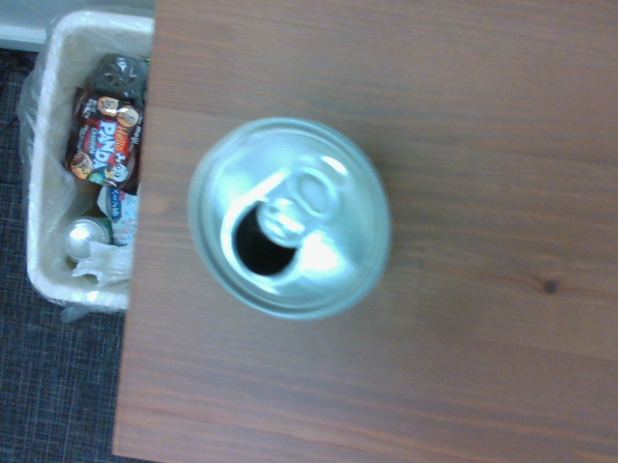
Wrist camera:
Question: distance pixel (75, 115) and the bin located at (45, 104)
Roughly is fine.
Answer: ~4 cm.

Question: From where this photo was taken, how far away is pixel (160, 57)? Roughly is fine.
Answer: ~32 cm.

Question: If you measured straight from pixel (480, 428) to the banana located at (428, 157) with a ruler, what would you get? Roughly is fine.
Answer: No banana in view.

